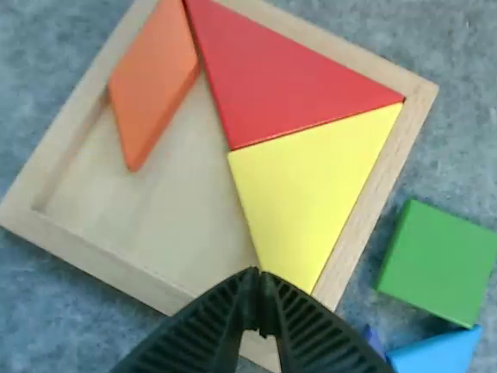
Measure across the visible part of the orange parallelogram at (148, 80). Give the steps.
Actual size ≈ 2.7 cm
Endpoints: (118, 61), (181, 101)
Size in the image = √((181 − 118)² + (101 − 61)²) = 75 px
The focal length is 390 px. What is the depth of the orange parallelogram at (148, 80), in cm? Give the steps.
Depth = focal length × actual size / size in the image = 390 × 2.7 / 75 = 14.0 cm
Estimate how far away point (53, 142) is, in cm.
14.2
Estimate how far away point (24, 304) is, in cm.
13.9
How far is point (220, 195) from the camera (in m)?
0.146
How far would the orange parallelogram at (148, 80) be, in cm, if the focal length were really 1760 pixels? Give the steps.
Depth = focal length × actual size / size in the image = 1760 × 2.7 / 75 = 63.4 cm
